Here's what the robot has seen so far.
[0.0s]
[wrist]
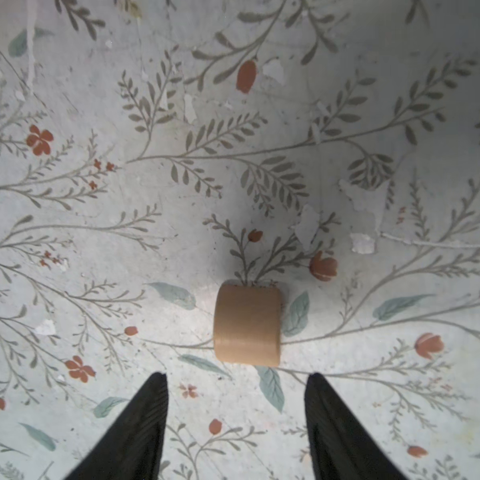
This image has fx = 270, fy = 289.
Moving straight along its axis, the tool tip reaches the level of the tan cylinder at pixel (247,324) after 2.6 cm.
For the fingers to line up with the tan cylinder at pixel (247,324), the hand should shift 0.6 cm right.
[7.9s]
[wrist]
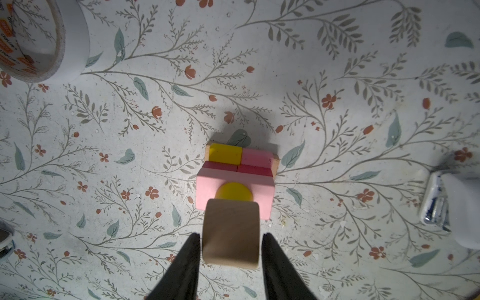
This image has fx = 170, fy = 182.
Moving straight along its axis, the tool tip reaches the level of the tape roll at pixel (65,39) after 10.9 cm.
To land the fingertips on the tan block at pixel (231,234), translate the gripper 0.1 cm right, 1.3 cm up and 0.5 cm back.
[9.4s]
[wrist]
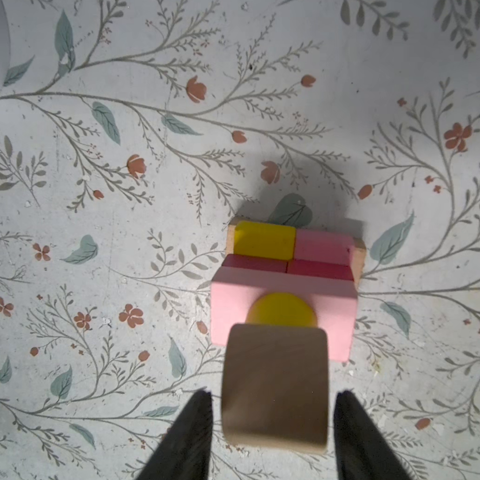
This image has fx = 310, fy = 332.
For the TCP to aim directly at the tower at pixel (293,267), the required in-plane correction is 1.0 cm right and 0.7 cm up.
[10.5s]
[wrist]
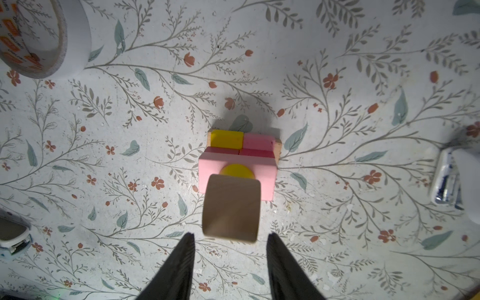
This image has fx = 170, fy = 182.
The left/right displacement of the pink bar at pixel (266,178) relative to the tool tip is 2.8 cm right.
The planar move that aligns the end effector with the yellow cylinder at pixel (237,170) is 0.5 cm right and 1.6 cm up.
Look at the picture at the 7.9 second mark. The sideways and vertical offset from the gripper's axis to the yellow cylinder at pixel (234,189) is 0.3 cm right and 0.6 cm up.
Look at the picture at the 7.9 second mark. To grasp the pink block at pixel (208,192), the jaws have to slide left.
